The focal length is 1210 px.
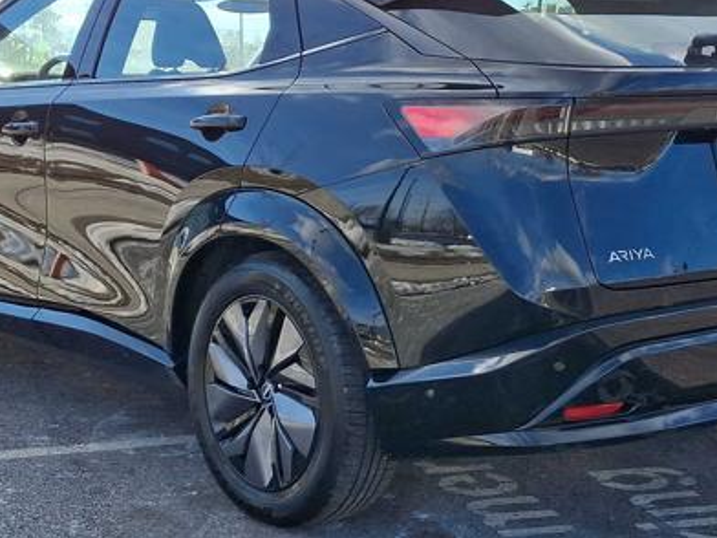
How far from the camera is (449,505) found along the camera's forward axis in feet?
11.8

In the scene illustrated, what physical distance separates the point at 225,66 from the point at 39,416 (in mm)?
1639

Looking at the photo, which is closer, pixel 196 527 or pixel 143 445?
pixel 196 527

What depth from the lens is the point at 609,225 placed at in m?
2.83

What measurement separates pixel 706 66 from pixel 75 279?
2.10 m

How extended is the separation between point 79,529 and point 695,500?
181cm

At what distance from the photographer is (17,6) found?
177 inches

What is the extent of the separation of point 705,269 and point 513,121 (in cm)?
61

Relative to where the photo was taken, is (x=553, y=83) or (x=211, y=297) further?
(x=211, y=297)

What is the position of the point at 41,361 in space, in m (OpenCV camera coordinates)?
(-1.36, 0.40, 5.22)

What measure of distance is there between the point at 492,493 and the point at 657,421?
0.88m

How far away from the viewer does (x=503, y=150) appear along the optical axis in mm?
2792

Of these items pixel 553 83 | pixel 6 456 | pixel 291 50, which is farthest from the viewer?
pixel 6 456

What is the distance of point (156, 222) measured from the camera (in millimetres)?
3574

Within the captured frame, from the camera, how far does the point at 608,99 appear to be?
281cm

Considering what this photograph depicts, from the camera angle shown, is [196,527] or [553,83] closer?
[553,83]

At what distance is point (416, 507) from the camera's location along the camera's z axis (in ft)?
11.7

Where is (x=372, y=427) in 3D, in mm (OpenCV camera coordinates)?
(35, 399, 3064)

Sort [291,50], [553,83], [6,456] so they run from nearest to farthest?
[553,83]
[291,50]
[6,456]

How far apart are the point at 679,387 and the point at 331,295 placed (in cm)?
88

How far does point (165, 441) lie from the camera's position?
163 inches

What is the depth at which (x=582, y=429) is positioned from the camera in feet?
9.50

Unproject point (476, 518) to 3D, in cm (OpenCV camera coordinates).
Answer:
(34, 72, 349)
